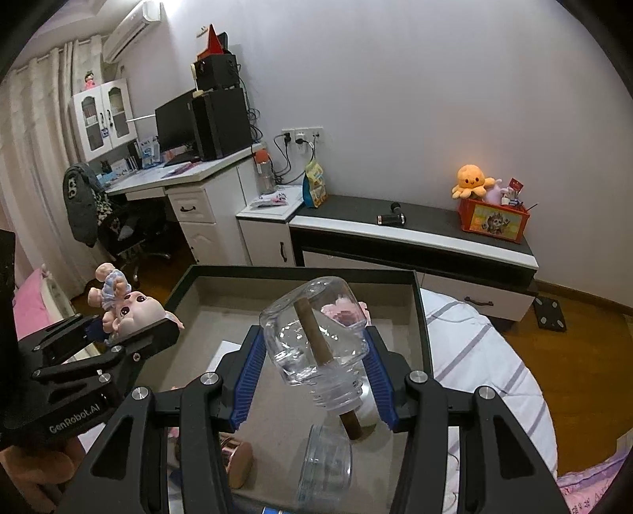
> Estimate depth: the point at 500,219.
About 813 mm
> camera to the point at 334,232 distance pls
About 1037 mm
> quick check: the point at 400,159 or the point at 394,441 closer to cam?
The point at 394,441
> Estimate the distance between the camera and the point at 256,280.
About 291 mm
> So how far away from us is the point at 235,211 in this picture?
About 1200 mm
